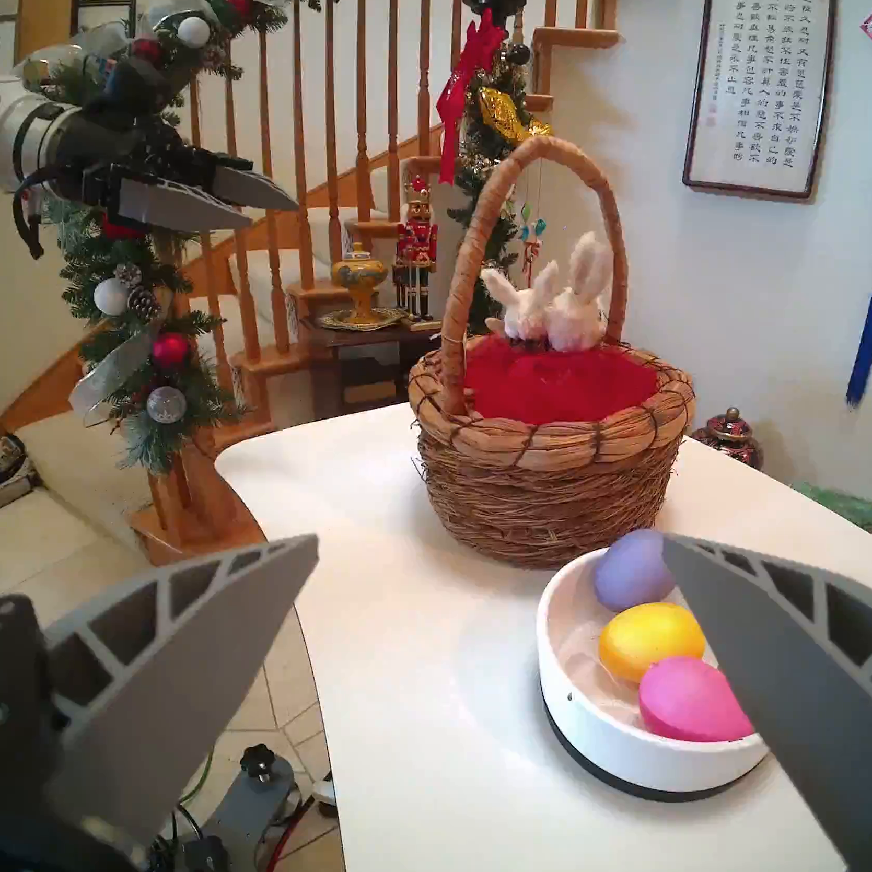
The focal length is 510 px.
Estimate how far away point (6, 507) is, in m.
1.58
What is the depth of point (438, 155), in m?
1.45
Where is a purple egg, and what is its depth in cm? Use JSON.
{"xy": [632, 577], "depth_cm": 27.2}
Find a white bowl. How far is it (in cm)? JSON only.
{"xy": [590, 706], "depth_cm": 20.7}
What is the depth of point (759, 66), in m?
1.22
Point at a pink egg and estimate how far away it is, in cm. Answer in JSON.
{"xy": [688, 702], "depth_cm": 20.8}
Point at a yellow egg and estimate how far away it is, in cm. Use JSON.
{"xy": [646, 634], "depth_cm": 25.0}
